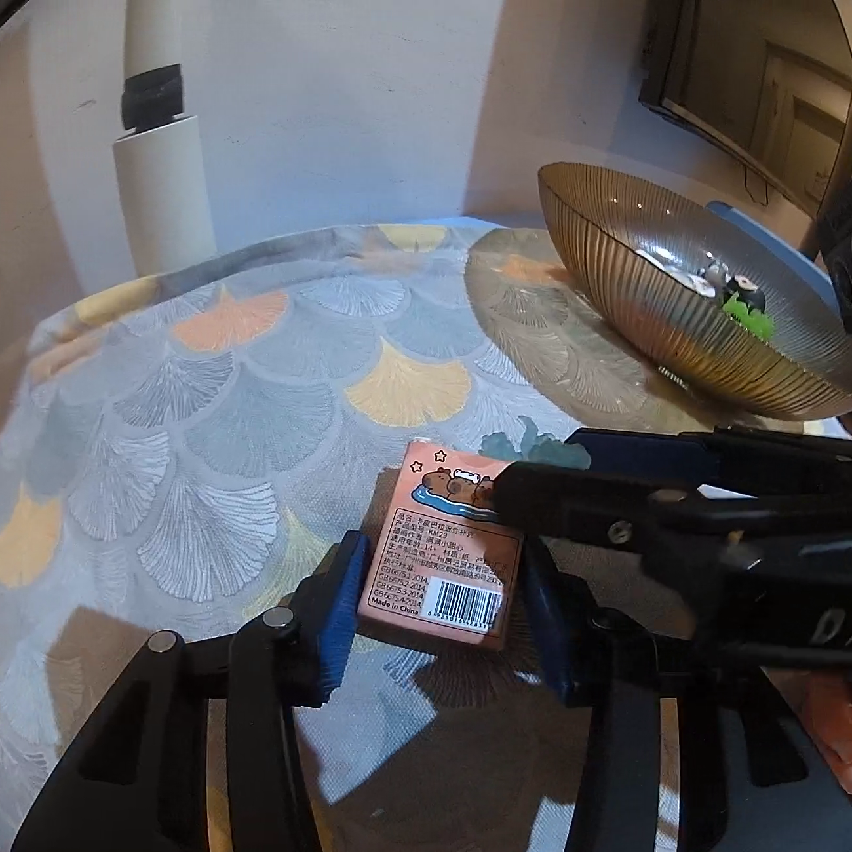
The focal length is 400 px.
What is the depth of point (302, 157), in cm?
22.1
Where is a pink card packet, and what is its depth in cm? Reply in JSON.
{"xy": [442, 575], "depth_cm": 10.2}
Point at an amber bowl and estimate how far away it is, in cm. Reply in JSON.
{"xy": [602, 214], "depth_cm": 25.1}
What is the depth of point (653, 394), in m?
0.190
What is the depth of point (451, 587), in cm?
10.1
